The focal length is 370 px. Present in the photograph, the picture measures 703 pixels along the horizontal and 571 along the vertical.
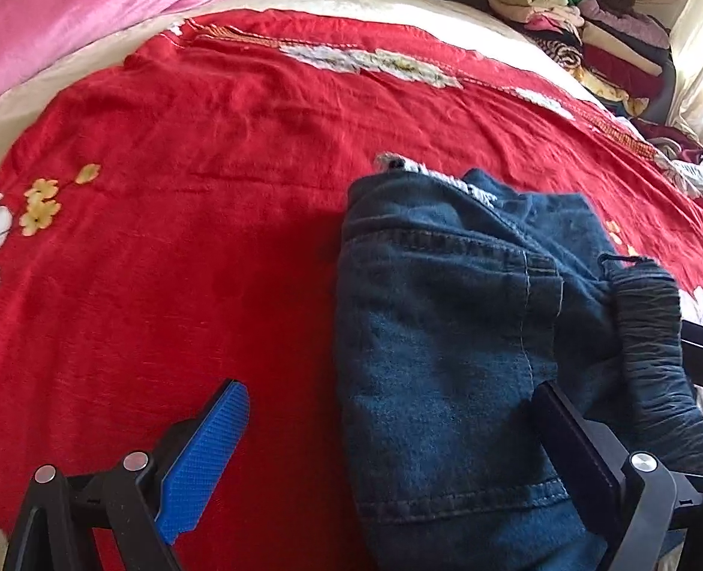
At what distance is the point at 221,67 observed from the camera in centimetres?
26.8

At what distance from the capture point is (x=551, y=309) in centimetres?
11.8

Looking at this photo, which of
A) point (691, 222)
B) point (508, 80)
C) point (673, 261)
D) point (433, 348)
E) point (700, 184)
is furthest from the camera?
point (700, 184)

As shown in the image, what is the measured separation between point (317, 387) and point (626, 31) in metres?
2.014

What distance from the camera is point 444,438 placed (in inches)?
3.72

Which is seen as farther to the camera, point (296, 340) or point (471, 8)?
point (471, 8)

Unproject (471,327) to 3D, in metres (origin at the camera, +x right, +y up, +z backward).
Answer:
(0.040, -0.014, -0.117)

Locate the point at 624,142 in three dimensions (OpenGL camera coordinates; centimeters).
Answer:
(42.1, 22.9, -42.9)

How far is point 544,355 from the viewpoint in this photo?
11.3 centimetres

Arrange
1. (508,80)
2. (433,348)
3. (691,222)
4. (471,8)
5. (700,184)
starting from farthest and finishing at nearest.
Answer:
(471,8), (700,184), (508,80), (691,222), (433,348)

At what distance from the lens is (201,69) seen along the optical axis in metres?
0.259

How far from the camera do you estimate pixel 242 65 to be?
0.270 m

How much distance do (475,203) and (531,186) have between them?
137mm

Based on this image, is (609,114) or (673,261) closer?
(673,261)

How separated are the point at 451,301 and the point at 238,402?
77 millimetres

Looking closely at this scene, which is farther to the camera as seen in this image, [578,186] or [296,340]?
[578,186]

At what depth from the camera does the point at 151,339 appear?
12.6cm

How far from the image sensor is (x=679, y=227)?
297 mm

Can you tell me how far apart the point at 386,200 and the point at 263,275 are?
0.196ft

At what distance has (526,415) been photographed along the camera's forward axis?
9.9cm

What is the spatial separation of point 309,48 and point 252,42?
0.067 meters

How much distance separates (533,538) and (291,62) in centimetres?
36.8

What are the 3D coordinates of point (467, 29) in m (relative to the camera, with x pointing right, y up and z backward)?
(0.290, 0.687, -0.773)
